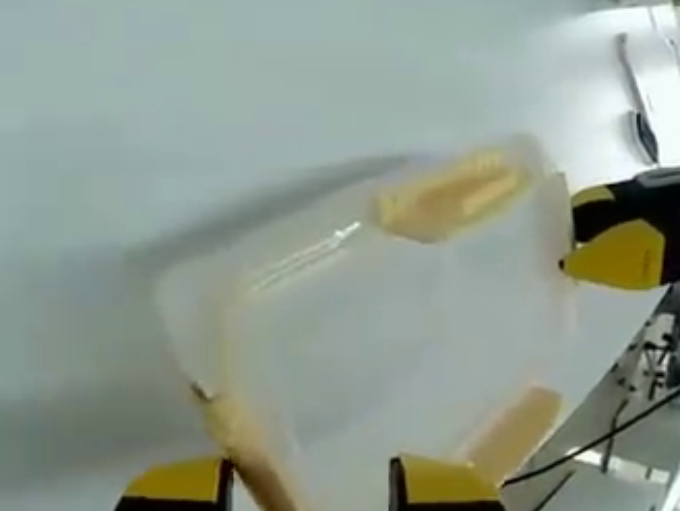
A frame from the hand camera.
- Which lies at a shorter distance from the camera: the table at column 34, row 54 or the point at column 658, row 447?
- The table at column 34, row 54
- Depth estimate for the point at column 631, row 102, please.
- About 50.3 cm
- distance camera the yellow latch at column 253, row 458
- About 10.4 cm
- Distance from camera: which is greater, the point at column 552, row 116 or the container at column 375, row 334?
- The point at column 552, row 116
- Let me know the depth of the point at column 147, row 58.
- About 14.2 cm
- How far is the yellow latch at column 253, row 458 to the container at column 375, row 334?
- About 11.3 cm
